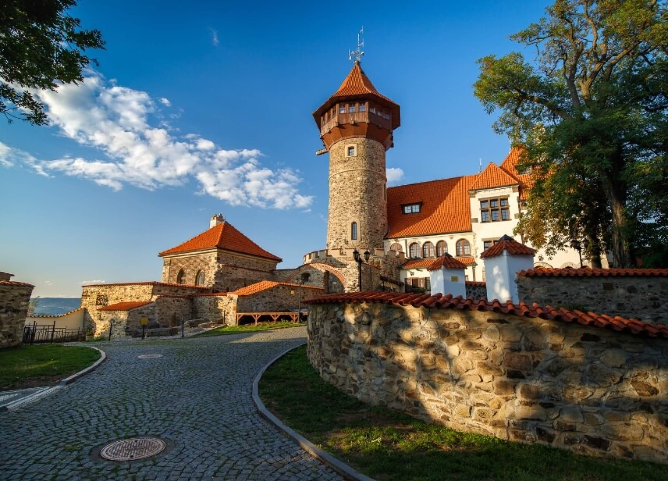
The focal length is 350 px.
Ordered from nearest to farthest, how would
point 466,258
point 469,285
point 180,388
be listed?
point 180,388 < point 469,285 < point 466,258

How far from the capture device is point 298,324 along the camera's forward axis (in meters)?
21.8

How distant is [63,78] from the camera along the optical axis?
32.9 ft

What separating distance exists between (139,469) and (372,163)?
3158 cm

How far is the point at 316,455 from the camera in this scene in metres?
4.80

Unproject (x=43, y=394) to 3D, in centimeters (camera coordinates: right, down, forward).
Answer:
(-642, 340, 772)

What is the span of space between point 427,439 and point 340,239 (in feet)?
89.4

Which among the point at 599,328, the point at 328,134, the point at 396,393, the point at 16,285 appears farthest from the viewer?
the point at 328,134

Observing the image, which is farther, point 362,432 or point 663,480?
point 362,432

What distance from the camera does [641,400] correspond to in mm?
4527

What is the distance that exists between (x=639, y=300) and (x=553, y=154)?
8.27 metres

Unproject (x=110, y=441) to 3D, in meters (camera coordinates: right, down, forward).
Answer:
(-3.35, 3.02, 5.24)

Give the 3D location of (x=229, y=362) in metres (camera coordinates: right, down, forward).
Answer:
(-3.37, 3.91, 11.24)

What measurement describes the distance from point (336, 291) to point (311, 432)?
23.7 meters

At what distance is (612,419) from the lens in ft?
15.2

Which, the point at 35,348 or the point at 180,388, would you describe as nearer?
the point at 180,388

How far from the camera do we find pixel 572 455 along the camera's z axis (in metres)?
4.62

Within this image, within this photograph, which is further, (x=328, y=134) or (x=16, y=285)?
(x=328, y=134)

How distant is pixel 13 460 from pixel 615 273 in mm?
13899

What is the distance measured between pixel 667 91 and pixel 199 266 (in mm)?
31376

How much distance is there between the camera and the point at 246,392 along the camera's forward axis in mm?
7953

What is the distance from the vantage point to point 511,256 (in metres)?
10.3

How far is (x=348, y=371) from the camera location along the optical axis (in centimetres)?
737
